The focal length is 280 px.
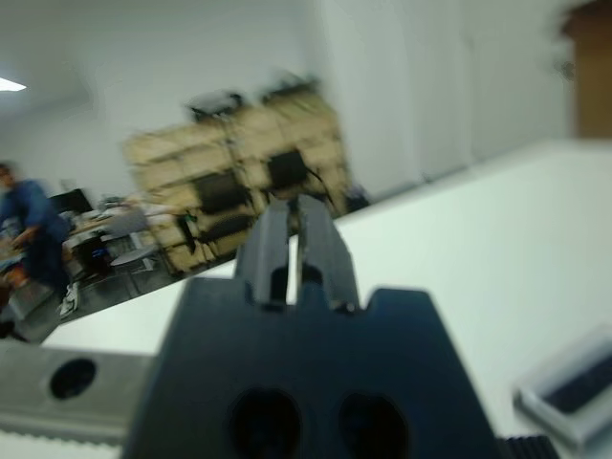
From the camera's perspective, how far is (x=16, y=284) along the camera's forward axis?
313.2 cm

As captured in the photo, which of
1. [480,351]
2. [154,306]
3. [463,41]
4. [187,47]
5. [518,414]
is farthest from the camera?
[187,47]

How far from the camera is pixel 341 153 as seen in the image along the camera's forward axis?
9.379ft

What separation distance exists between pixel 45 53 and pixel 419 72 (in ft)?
11.720

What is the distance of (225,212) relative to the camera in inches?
103.81

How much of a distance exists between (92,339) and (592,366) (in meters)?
0.714

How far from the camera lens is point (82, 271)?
10.614 feet

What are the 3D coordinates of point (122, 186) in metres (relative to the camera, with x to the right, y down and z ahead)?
(-1.959, -0.519, 3.322)

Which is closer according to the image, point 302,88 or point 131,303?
point 131,303

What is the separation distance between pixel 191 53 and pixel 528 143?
10.178 feet

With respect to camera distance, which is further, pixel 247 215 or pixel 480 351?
pixel 247 215

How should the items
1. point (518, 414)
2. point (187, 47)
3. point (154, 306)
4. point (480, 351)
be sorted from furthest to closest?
point (187, 47)
point (154, 306)
point (480, 351)
point (518, 414)

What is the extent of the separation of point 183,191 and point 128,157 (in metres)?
0.596

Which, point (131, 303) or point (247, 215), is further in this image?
point (247, 215)

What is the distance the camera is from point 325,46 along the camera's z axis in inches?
93.33

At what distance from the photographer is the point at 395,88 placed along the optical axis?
2.460m

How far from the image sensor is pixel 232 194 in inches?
101.45

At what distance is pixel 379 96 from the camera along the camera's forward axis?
2481 millimetres

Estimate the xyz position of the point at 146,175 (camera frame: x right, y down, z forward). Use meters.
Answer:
(-1.401, -0.547, 2.775)

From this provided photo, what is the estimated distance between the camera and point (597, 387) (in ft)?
0.598

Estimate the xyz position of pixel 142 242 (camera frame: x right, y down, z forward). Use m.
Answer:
(-1.363, 0.106, 2.629)

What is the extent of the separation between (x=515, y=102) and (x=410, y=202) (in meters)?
2.095

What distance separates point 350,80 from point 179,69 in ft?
5.740
